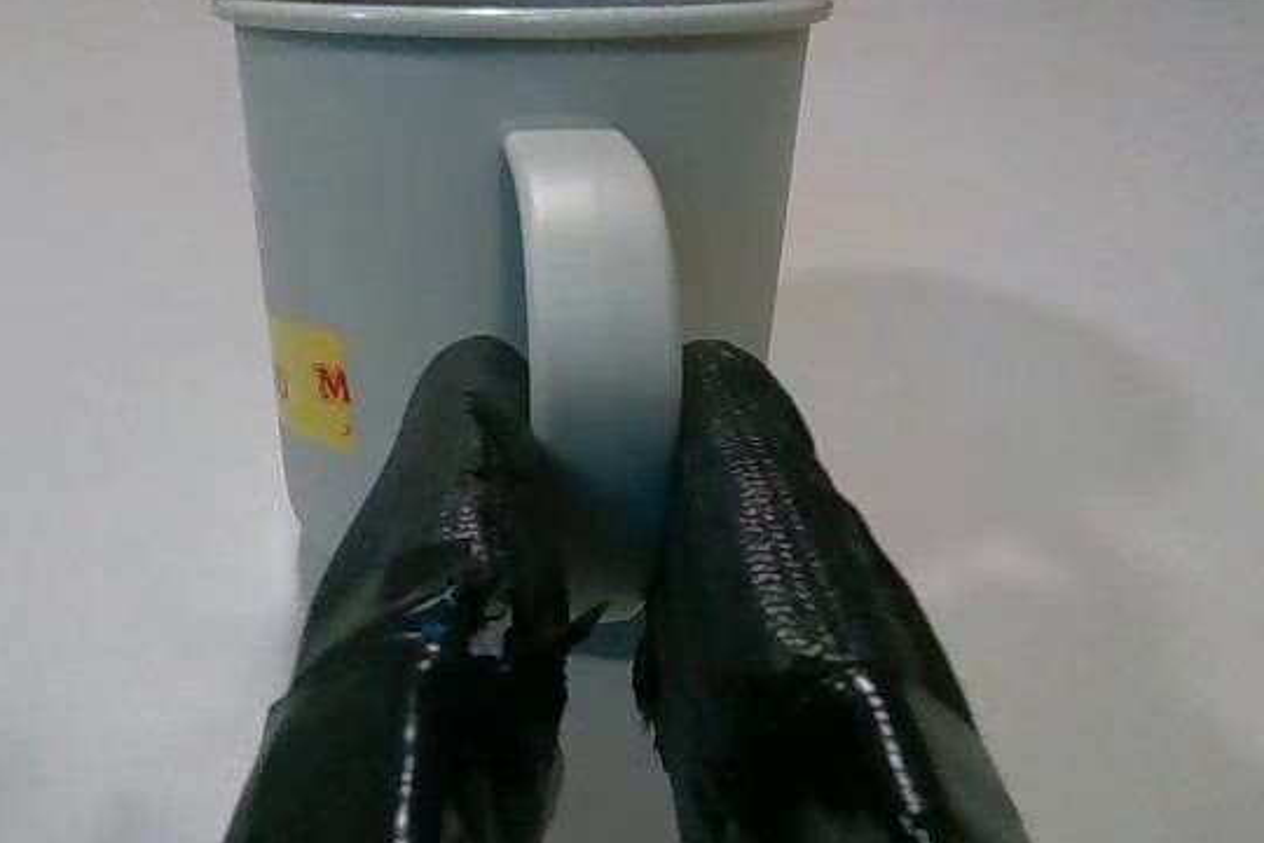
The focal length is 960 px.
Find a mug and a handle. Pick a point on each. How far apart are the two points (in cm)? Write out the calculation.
Mug: at (532, 165), depth ~ 8.6 cm
Handle: at (600, 275), depth ~ 7.7 cm
Gap across the image ~ 1.2 cm
Depth gap = 8.6 - 7.7 = 0.9 cm
Straight-line distance = sqrt(gap across the image**2 + depth gap**2) = sqrt(1.2**2 + 0.9**2) = 1.5 cm
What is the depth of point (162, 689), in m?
0.131
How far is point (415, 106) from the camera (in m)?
0.108
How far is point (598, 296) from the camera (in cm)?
7.7
